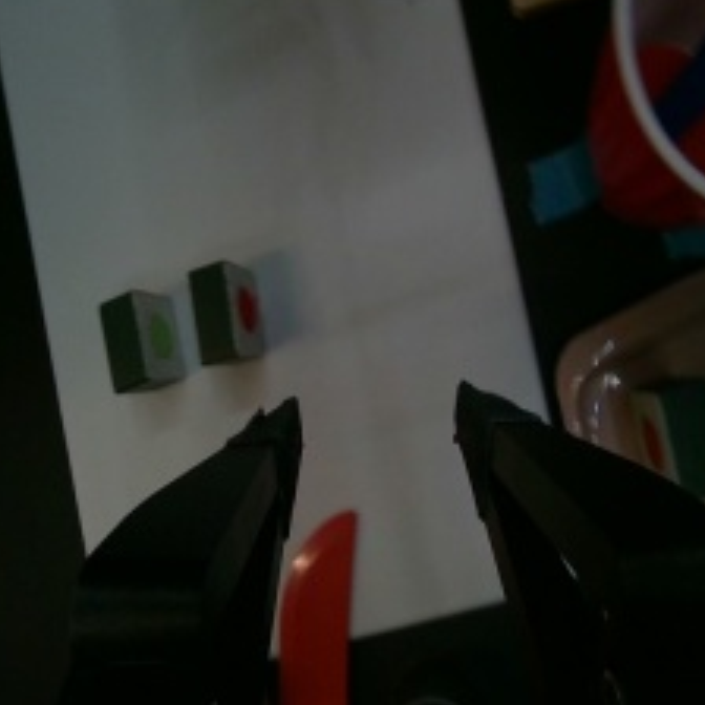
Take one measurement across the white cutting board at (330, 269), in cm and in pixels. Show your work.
Actual span ≈ 27.1 cm
Endpoints: (44, 320), (509, 238)
Span in pixels = √((509 − 44)² + (320 − 238)²) = 472 px
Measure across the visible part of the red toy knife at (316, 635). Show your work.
Actual span ≈ 3.6 cm
Endpoints: (282, 634), (348, 637)
Span in pixels = √((348 − 282)² + (637 − 634)²) = 66 px
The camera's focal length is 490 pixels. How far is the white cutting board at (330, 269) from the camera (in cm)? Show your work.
Distance = focal length × actual span ÷ span in pixels = 490 × 27.1 ÷ 472 = 28.1 cm
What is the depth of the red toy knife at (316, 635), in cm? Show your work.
Distance = focal length × actual span ÷ span in pixels = 490 × 3.6 ÷ 66 = 26.7 cm
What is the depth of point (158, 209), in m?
0.28
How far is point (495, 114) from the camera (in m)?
0.25
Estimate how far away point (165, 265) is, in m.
0.28
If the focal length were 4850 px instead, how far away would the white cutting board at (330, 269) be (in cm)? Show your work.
Distance = focal length × actual span ÷ span in pixels = 4850 × 27.1 ÷ 472 = 278.5 cm
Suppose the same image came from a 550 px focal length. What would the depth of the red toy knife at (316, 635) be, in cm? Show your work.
Distance = focal length × actual span ÷ span in pixels = 550 × 3.6 ÷ 66 = 30.0 cm
